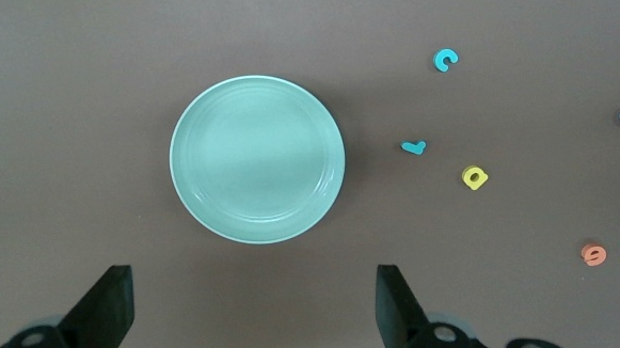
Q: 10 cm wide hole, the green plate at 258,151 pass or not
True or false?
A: false
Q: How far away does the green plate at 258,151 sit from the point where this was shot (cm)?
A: approximately 48.6 cm
